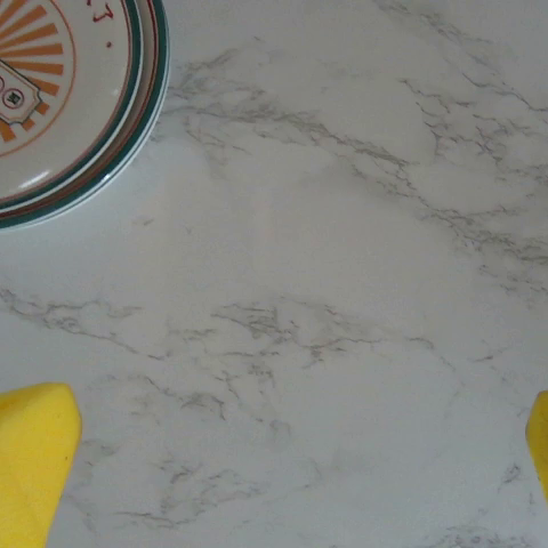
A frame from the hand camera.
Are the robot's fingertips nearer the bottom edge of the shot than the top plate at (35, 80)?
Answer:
yes
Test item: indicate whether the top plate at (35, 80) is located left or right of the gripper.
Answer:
left
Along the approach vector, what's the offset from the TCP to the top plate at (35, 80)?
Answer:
19.1 cm
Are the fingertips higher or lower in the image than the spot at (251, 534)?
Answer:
higher
